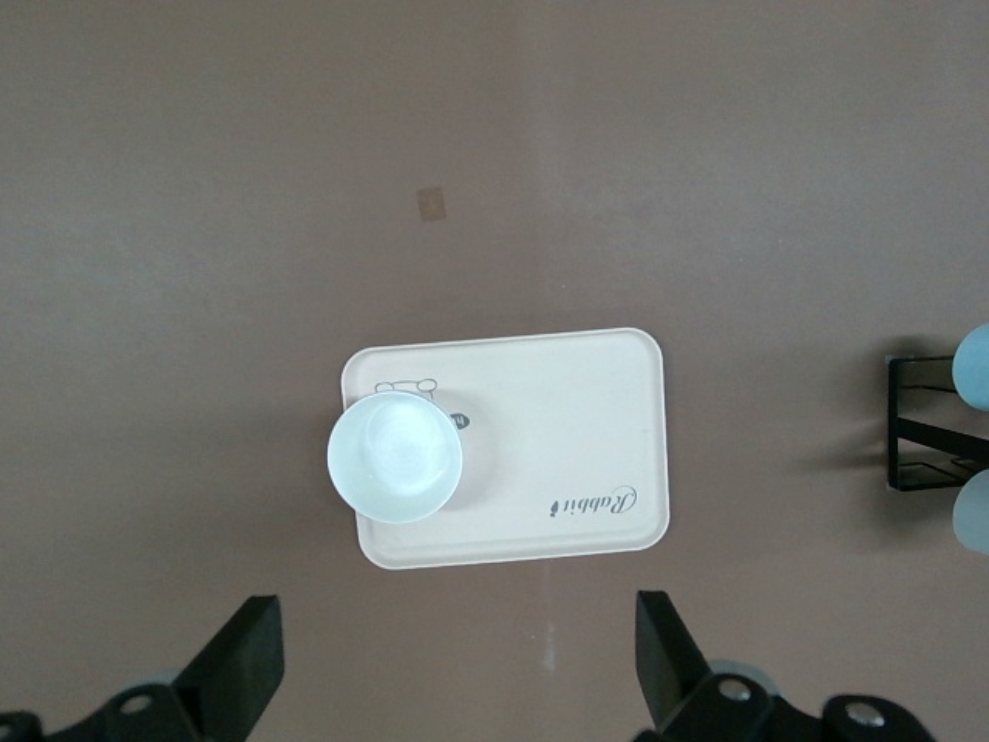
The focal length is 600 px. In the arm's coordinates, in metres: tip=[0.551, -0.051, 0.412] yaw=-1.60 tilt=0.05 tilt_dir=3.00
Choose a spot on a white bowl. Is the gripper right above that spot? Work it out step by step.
White bowl: at (397, 456)
Going straight down, the gripper lands at: (491, 384)
Error right in the picture ≈ -0.090 m
Error up in the picture ≈ -0.064 m
Picture right, in the arm's axes = (cos(yaw), sin(yaw)) = (cos(-1.60), sin(-1.60)) = (-0.029, -1.000)
Picture up, in the arm's axes = (-sin(yaw), cos(yaw)) = (1.000, -0.029)
Move = error right × picture right + error up × picture up = -0.090 × (-0.029, -1.000) + (-0.064) × (1.000, -0.029) = (-0.061, 0.092) m
Goal = tip + move = (0.551, -0.051) + (-0.061, 0.092) = (0.490, 0.041) m
Length of the move = √((-0.061)² + 0.092²) = 0.110 m
Lined up (within 0.02 m)? 0.110 ≥ 0.02, so no
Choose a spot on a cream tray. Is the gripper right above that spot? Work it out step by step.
Cream tray: at (601, 418)
Going straight down, the gripper lands at: (491, 384)
Error right in the picture ≈ 0.106 m
Error up in the picture ≈ -0.035 m
Picture right, in the arm's axes = (cos(yaw), sin(yaw)) = (cos(-1.60), sin(-1.60)) = (-0.029, -1.000)
Picture up, in the arm's axes = (-sin(yaw), cos(yaw)) = (1.000, -0.029)
Move = error right × picture right + error up × picture up = 0.106 × (-0.029, -1.000) + (-0.035) × (1.000, -0.029) = (-0.038, -0.105) m
Goal = tip + move = (0.551, -0.051) + (-0.038, -0.105) = (0.513, -0.156) m
Length of the move = √((-0.038)² + (-0.105)²) = 0.112 m
Lined up (within 0.02 m)? 0.112 ≥ 0.02, so no
